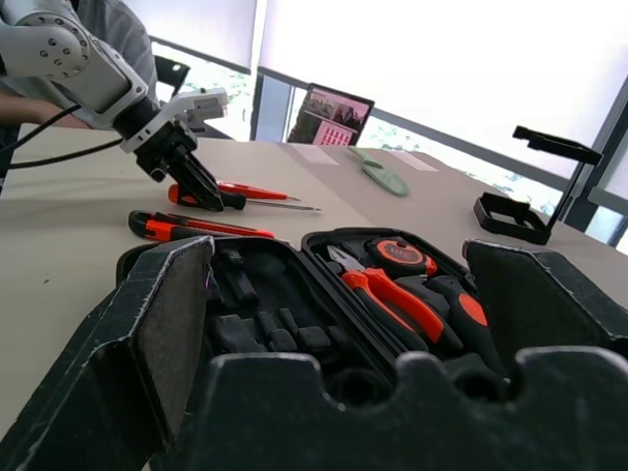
Q1. camera to point (505, 288) longer than camera to point (442, 262)?
A1. no

Q2. What depth would a depth sensor at the camera report for point (491, 260)? Use cm.
A2. approximately 9.1 centimeters

Q3. Give me the depth of point (226, 187). Use cm.
A3. approximately 47.5 centimeters

